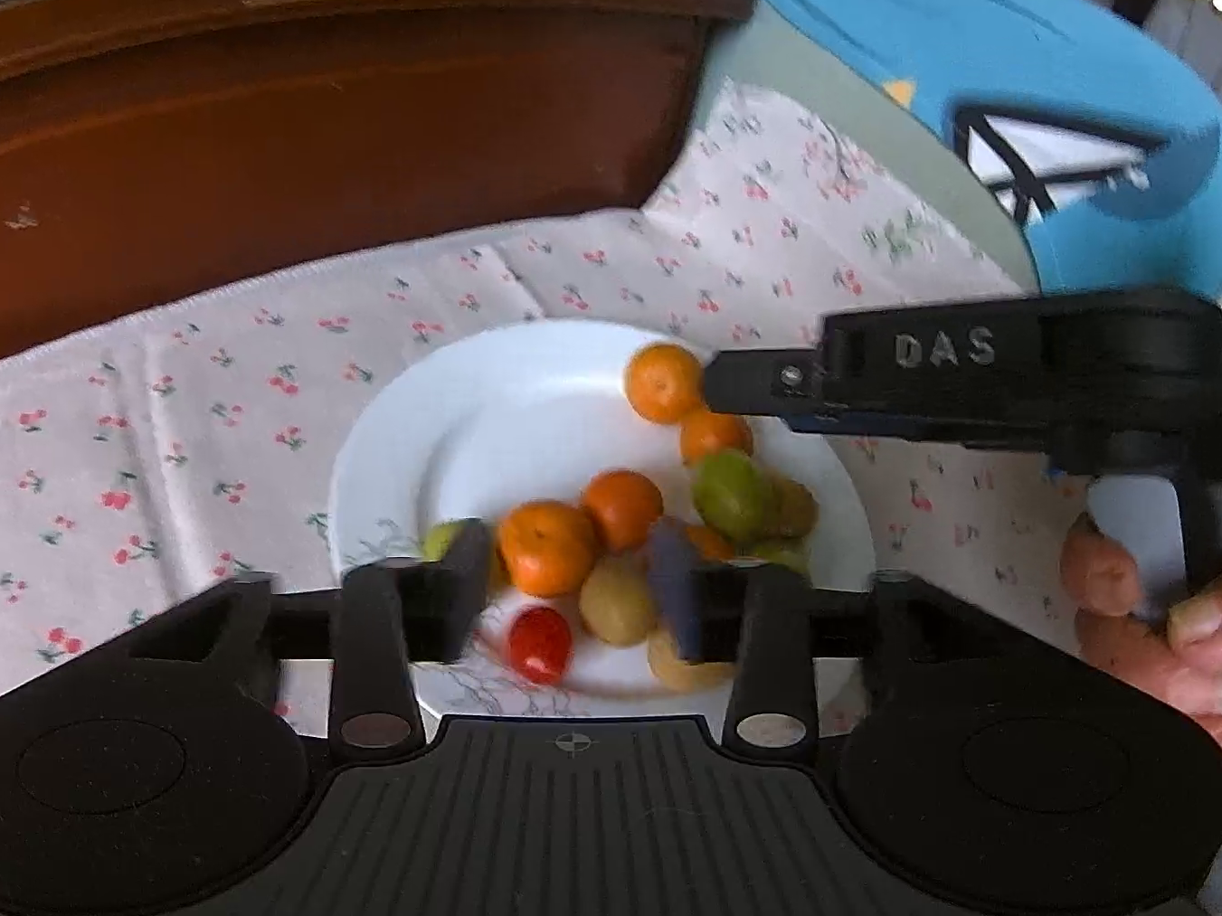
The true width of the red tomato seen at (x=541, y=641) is 0.7 inches.
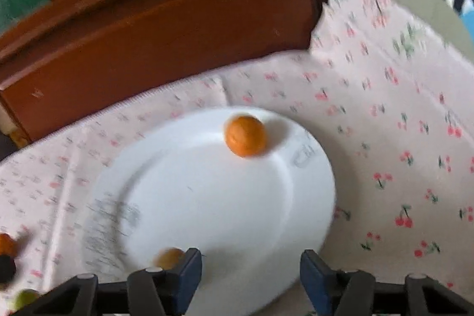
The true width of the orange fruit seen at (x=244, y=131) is 1.3 inches.
